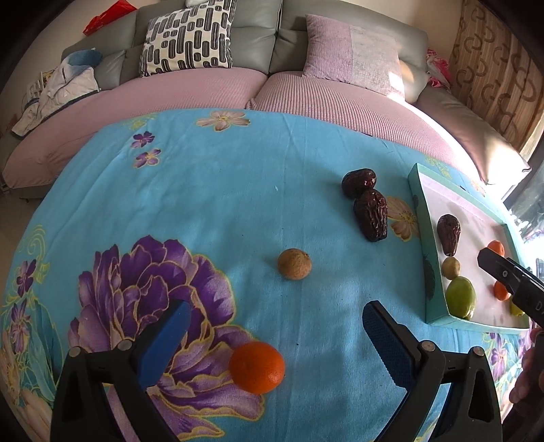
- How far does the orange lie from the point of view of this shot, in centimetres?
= 10.6
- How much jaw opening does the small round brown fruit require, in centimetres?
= 2.7
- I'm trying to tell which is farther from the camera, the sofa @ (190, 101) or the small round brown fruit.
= sofa
